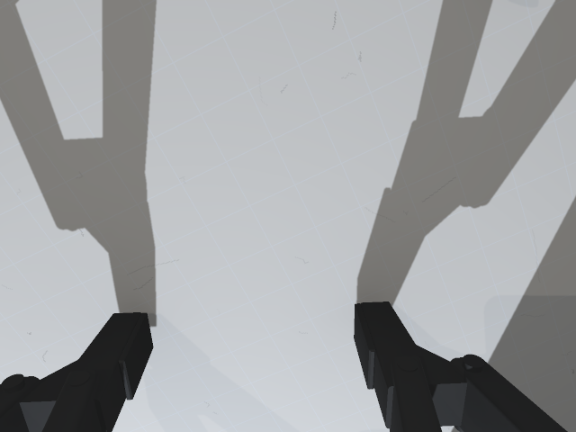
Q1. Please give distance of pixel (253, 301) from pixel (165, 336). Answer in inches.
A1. 1.2 inches

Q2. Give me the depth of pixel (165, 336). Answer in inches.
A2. 5.3 inches

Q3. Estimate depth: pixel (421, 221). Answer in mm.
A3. 124 millimeters

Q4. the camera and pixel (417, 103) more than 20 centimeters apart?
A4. no

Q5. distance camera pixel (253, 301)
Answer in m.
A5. 0.132 meters

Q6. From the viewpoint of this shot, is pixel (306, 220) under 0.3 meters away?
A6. yes

